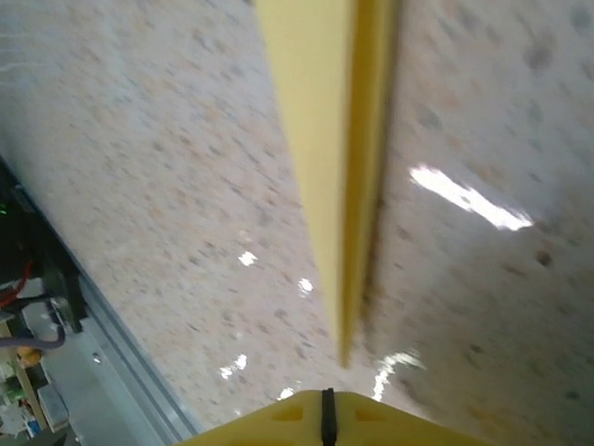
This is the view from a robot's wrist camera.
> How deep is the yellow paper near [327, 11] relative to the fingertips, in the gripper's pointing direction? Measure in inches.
The approach-axis offset between the TCP and the yellow paper near [327, 11] is 0.7in.
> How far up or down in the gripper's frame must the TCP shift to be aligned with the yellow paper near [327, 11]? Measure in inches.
The gripper's vertical error to the yellow paper near [327, 11], expressed in its own frame, is 2.9in up.
